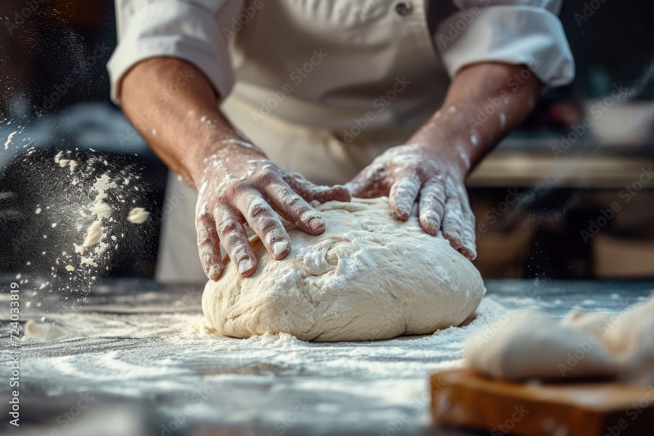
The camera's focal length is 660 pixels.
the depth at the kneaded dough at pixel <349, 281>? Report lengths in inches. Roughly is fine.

26 in

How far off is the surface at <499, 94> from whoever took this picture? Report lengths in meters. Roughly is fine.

0.96 m

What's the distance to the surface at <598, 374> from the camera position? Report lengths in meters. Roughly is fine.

0.43 m

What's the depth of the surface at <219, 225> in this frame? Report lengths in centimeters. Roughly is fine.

70 cm

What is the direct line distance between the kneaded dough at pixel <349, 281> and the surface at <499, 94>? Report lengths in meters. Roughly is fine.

0.45 m

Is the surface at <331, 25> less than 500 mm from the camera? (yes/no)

no

